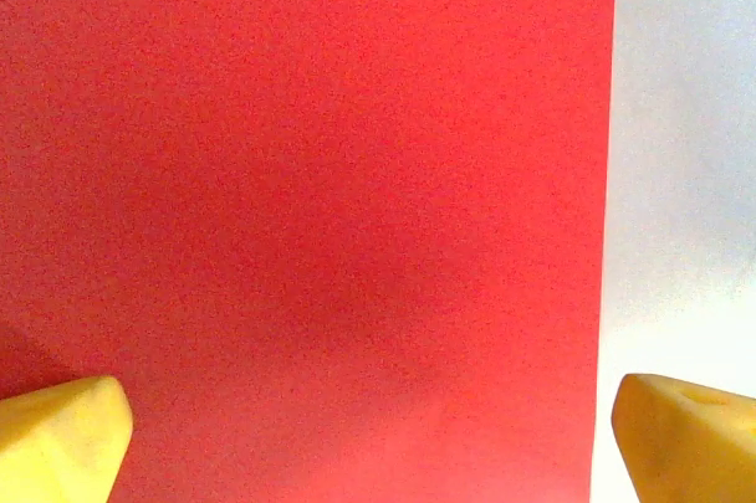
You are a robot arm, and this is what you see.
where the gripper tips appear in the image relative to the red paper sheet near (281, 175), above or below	below
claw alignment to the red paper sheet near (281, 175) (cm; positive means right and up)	[-1.8, 3.6]
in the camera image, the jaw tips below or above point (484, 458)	above
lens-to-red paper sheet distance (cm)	10.2
